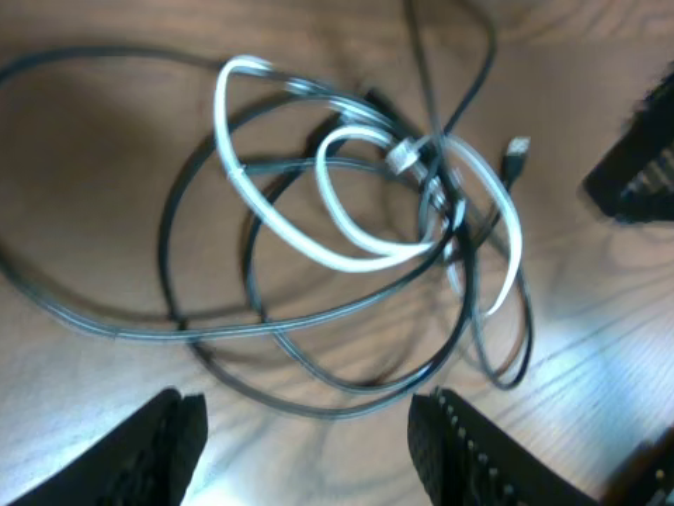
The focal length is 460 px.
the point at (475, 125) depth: 35.1 cm.
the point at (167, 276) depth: 21.5 cm.
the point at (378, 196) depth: 29.2 cm.
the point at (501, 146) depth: 36.6 cm.
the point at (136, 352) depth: 20.4 cm.
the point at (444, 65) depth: 34.1 cm.
